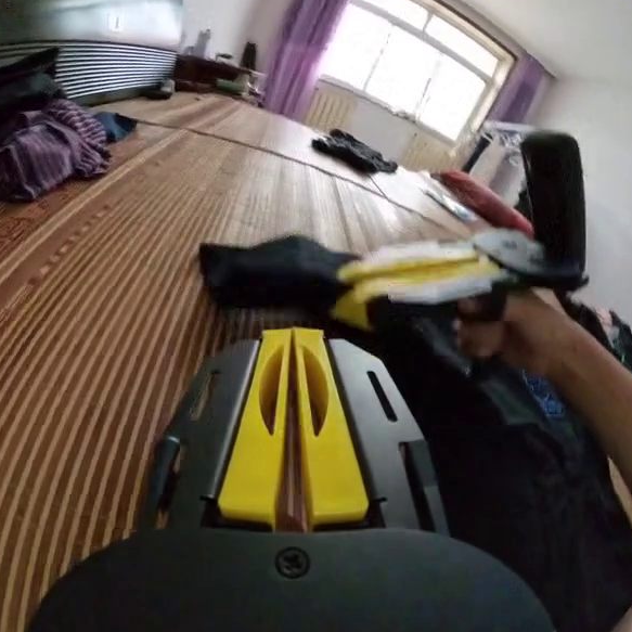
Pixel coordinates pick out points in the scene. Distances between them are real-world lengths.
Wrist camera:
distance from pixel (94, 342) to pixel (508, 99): 216 inches
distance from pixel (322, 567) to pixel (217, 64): 97 inches
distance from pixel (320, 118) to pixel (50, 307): 190 inches
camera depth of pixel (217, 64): 64 inches
